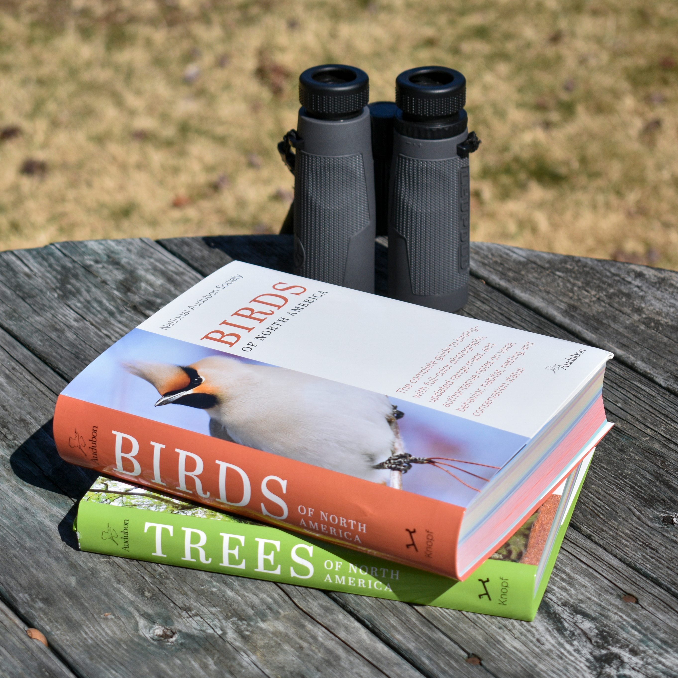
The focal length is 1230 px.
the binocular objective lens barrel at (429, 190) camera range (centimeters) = 75.5
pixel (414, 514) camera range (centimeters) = 56.7
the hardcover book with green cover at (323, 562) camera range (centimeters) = 60.9
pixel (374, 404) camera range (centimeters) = 61.7
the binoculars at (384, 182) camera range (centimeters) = 81.2
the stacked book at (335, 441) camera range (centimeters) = 59.9
